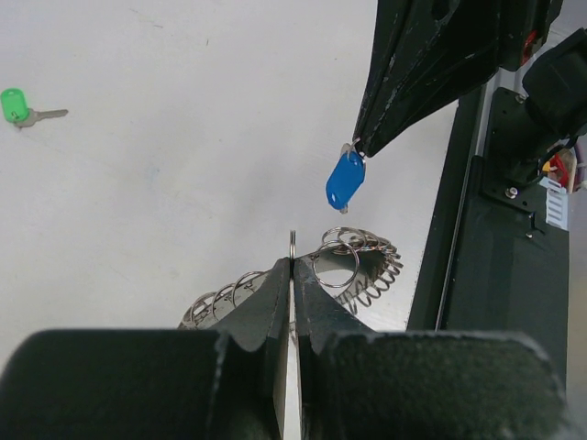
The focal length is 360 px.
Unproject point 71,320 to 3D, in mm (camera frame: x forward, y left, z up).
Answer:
(311, 196, -83)

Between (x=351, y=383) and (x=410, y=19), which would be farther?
(x=410, y=19)

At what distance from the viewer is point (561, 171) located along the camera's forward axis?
474mm

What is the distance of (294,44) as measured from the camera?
498 millimetres

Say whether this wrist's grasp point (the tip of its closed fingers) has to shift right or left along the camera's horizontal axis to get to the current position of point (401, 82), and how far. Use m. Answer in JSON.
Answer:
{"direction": "right", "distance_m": 0.052}

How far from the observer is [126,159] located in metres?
0.38

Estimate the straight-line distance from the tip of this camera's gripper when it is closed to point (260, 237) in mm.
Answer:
224

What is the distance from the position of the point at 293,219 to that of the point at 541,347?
0.938ft

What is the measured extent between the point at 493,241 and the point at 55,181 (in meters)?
0.48

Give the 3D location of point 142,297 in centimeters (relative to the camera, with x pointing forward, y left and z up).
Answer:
(32.8, 14.0, -6.6)

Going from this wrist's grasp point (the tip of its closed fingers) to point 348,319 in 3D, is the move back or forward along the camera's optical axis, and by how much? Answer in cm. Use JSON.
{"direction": "back", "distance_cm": 6.4}

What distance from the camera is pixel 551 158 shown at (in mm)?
453

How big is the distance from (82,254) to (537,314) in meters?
0.46

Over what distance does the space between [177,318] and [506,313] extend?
33.2 cm

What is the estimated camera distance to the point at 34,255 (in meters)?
0.33

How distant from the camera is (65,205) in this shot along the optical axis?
35.2 cm

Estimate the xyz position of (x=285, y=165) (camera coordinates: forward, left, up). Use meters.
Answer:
(0.412, 0.011, 0.069)

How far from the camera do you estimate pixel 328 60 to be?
495 millimetres

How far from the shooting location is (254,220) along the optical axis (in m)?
0.38

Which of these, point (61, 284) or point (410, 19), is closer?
point (410, 19)

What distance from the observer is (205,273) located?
34.7 centimetres

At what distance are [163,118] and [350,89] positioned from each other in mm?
242

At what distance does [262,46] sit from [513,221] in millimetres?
392

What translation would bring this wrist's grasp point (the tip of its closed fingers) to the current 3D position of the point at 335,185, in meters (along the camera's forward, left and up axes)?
(0.058, -0.024, 0.040)

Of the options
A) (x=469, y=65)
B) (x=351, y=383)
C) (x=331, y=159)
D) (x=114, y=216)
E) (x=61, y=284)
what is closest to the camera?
(x=351, y=383)

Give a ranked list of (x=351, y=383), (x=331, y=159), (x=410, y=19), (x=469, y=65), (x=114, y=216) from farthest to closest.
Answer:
(x=331, y=159) > (x=114, y=216) > (x=469, y=65) > (x=410, y=19) > (x=351, y=383)

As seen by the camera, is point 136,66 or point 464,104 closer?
point 136,66
